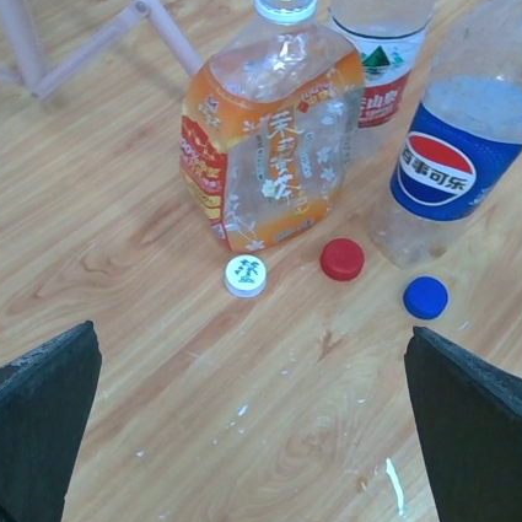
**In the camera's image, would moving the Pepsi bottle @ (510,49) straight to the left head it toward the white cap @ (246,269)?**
yes

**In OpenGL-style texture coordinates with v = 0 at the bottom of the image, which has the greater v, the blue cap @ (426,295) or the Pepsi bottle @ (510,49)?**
the Pepsi bottle

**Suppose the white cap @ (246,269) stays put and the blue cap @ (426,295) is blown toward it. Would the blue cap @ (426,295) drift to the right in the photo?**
no

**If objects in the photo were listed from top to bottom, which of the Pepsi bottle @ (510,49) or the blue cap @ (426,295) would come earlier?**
the Pepsi bottle

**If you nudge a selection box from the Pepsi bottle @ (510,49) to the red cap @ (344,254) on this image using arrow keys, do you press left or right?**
left

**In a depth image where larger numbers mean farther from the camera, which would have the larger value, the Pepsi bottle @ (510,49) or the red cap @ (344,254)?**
the red cap

